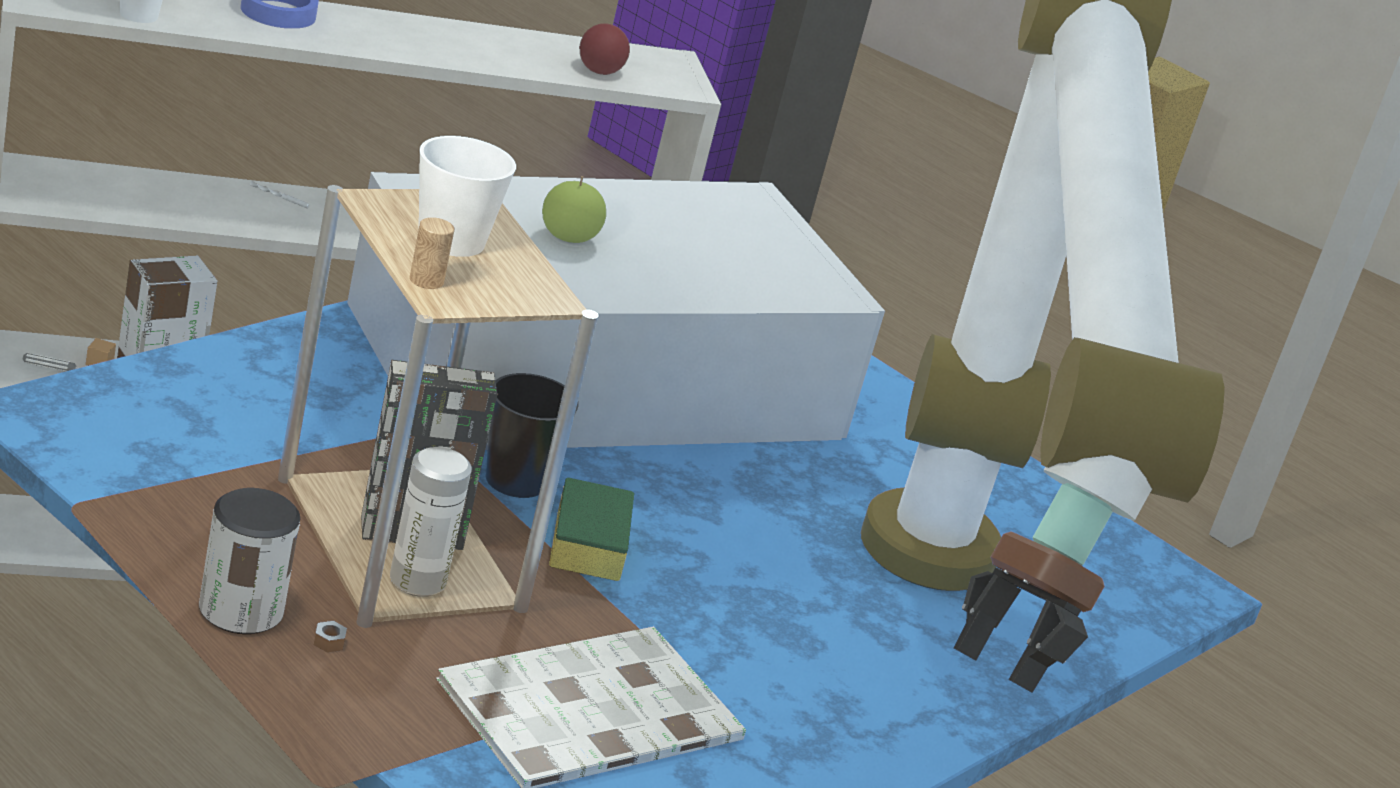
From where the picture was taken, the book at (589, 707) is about 212 cm away.
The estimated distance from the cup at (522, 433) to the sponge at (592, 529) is 12 cm.
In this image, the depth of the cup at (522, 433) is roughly 236 cm.
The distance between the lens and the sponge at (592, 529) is 232 cm.
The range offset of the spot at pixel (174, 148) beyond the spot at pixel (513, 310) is 252 cm.
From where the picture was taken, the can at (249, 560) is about 207 cm away.
